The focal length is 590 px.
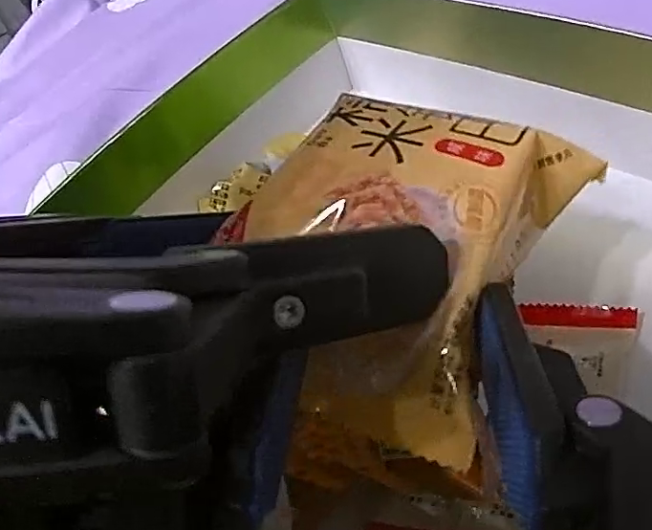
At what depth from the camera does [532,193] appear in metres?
0.13

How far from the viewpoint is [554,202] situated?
13.3 cm

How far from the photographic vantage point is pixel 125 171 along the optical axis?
233mm

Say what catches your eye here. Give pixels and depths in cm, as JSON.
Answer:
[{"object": "box", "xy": [583, 42], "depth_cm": 18.7}]

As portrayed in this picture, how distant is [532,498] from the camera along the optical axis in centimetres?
6.9

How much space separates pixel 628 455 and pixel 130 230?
0.12 metres

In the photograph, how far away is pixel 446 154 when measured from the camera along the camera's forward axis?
12.2cm

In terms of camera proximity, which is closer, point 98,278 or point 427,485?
point 98,278

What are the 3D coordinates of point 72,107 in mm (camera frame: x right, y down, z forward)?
(-183, -103, 380)

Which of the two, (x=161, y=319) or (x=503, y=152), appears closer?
(x=161, y=319)

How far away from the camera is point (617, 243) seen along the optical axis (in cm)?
20.4

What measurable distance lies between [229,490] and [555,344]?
13.9 centimetres

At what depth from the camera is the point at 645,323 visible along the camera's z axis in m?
0.18

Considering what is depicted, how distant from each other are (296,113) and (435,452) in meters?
0.21

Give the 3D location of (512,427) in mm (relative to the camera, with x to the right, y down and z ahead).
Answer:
(26, 25, 81)

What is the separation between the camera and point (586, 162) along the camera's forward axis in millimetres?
133

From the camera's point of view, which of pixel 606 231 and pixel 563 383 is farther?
pixel 606 231

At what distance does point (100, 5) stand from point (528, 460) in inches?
21.91
